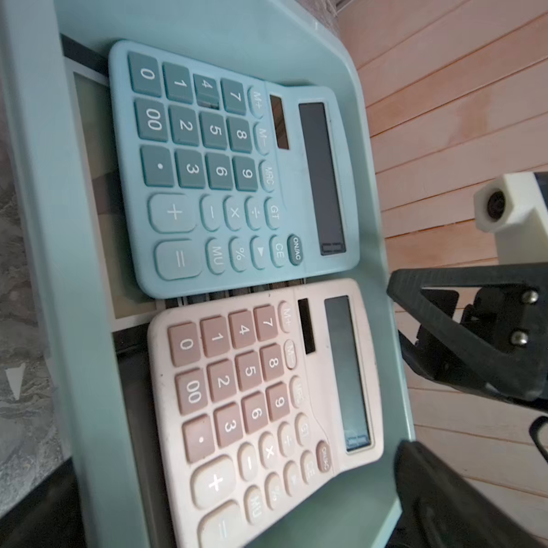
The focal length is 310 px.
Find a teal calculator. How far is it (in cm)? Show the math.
Pixel: (223, 166)
Opposite edges: (221, 68), (251, 285)
Size in pixels = √((251 - 221)² + (285 - 68)²) = 219 px
Physical size ≈ 10.5 cm
Distance = focal length × physical size / size in pixels = 310 × 10.5 / 219 = 14.9 cm
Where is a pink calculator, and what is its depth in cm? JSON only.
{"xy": [260, 403], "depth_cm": 14.6}
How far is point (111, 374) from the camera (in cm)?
7.6
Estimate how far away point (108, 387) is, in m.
0.075
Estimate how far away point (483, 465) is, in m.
0.521
